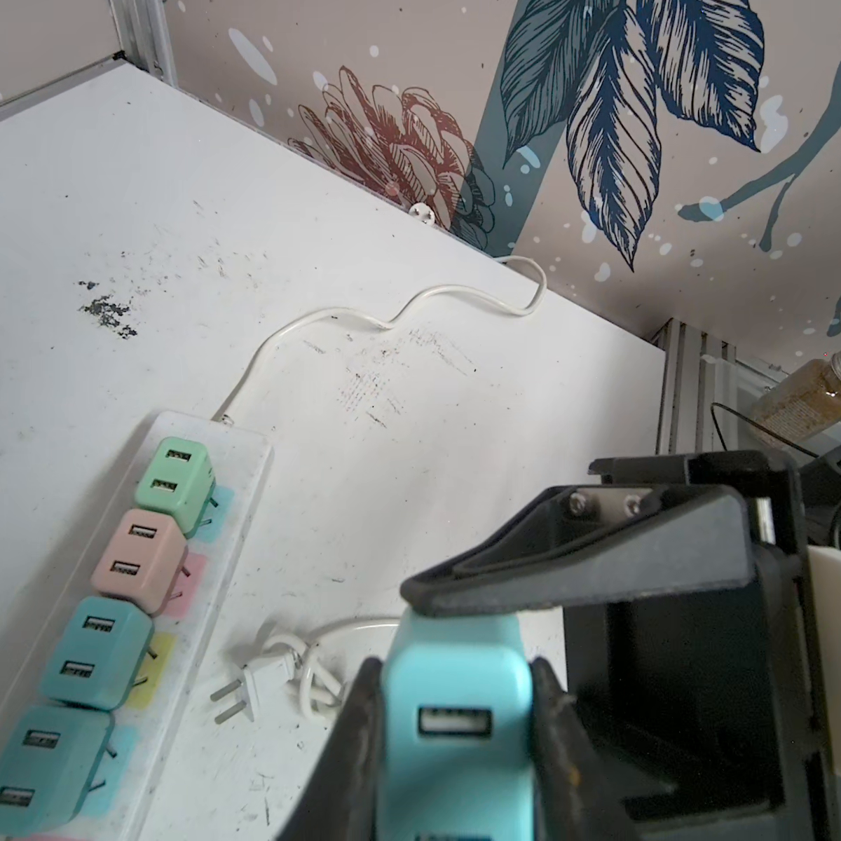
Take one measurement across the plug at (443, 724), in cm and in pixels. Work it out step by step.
Real size ~ 2.4 cm
Opposite edges: (385, 723), (531, 728)
Apparent size = sqrt((531 - 385)**2 + (728 - 723)**2) = 146 px
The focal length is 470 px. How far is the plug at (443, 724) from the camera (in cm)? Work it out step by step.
Distance from the camera = focal length * real size / apparent size = 470 * 2.4 / 146 = 7.7 cm
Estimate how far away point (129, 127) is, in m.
0.494
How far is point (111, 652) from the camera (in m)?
0.218
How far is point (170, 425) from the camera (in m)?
0.321
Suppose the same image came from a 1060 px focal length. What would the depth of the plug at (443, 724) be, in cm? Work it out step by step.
Distance from the camera = focal length * real size / apparent size = 1060 * 2.4 / 146 = 17.4 cm
